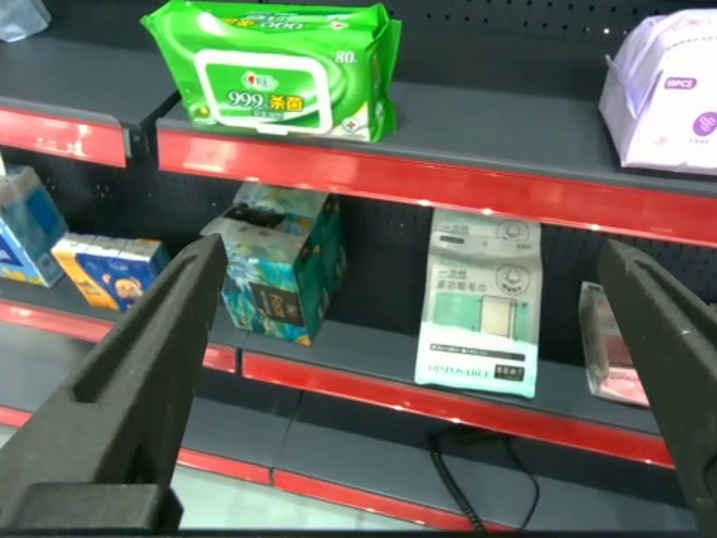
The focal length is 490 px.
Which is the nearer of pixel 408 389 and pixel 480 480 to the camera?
pixel 408 389

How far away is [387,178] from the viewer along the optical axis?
44.5 centimetres

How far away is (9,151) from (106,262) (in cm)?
30.3

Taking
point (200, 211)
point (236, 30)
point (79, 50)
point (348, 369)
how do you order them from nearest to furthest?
1. point (236, 30)
2. point (79, 50)
3. point (348, 369)
4. point (200, 211)

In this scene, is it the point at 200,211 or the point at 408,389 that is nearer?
the point at 408,389

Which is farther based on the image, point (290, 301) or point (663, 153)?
point (290, 301)

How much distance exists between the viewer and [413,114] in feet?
1.590

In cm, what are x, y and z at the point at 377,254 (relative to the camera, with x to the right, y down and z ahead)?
(3.5, -2.4, 87.1)

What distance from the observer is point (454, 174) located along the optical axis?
430 mm

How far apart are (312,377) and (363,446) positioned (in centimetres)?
33.2

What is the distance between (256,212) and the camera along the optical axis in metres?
0.687

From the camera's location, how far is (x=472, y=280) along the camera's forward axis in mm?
714

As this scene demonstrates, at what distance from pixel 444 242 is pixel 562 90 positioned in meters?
0.286

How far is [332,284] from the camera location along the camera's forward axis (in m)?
0.790

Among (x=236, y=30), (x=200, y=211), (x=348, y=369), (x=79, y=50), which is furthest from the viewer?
(x=200, y=211)

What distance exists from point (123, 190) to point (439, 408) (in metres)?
0.680

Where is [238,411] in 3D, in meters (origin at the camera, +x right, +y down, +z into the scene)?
(-0.248, 0.298, 1.019)

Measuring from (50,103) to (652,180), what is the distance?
0.565 metres

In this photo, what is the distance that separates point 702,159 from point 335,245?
0.506 meters

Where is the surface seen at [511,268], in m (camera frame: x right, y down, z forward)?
(0.228, 0.000, 0.717)

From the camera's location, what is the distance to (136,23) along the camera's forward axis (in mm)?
640

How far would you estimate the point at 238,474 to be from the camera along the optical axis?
3.184 feet

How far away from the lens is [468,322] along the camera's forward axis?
69.9 cm
